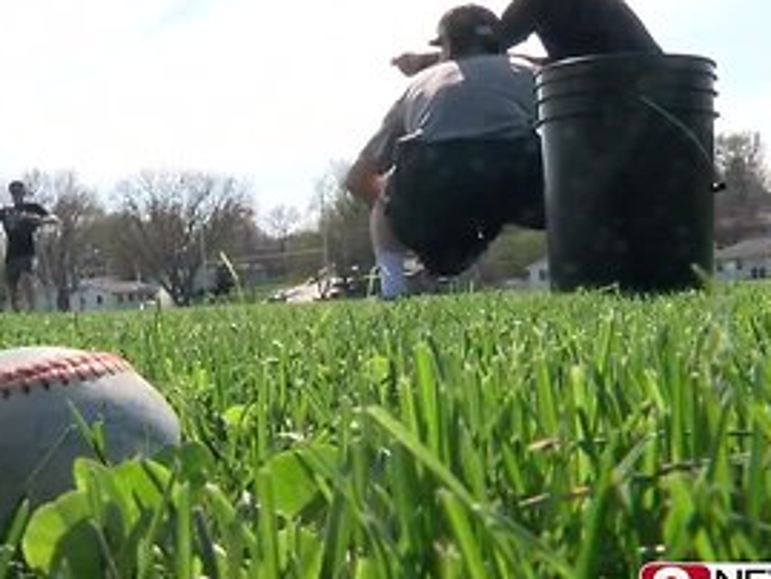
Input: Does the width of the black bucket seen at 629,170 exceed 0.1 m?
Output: Yes
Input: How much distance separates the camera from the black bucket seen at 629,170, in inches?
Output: 110.8 in or so.
